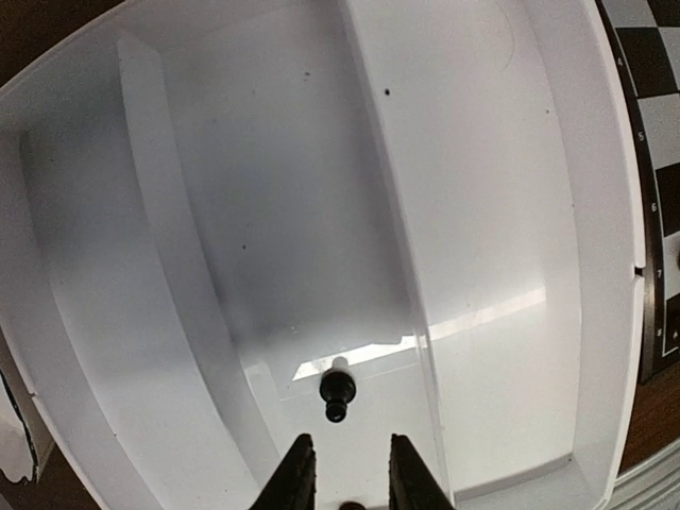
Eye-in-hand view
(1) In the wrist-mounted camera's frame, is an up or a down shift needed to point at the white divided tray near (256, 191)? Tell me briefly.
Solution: Up, in its own frame.
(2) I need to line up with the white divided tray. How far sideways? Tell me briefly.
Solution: Approximately 0.038 metres left.
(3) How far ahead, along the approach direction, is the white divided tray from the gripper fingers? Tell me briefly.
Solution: 0.070 metres.
